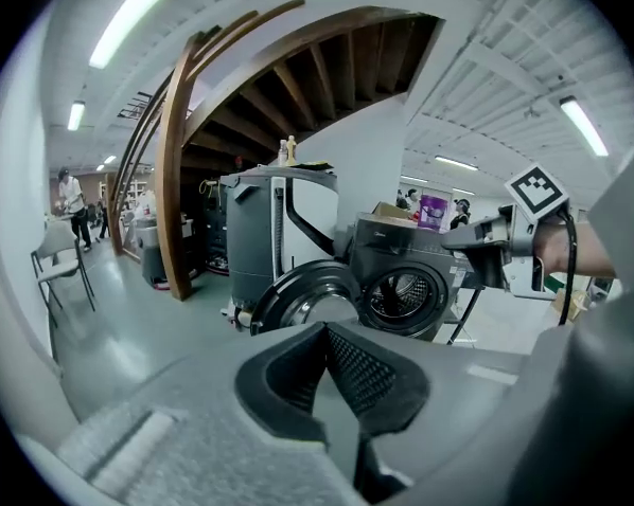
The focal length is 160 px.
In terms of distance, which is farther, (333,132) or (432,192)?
(432,192)

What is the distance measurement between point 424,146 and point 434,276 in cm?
413.1

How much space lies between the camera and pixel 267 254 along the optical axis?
0.881 metres

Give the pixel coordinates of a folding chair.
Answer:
(60, 269)

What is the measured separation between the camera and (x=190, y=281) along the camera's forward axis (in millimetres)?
1246

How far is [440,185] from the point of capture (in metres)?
4.297

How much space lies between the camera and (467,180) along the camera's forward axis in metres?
3.705

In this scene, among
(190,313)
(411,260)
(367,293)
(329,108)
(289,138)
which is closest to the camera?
(411,260)

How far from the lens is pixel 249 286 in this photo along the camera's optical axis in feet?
3.150

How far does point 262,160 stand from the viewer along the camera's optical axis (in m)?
1.864

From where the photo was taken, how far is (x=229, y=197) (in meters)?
0.817

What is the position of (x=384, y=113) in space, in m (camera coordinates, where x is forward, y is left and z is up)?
(1.535, -0.840, 1.777)

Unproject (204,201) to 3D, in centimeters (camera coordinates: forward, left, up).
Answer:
(146.3, 119.7, 53.2)

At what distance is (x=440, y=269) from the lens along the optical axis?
2.048 feet

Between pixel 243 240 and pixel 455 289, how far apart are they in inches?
45.61

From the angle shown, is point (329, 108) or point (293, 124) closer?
point (329, 108)

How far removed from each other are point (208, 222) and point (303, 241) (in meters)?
1.315

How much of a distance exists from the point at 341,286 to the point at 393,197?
6.365ft
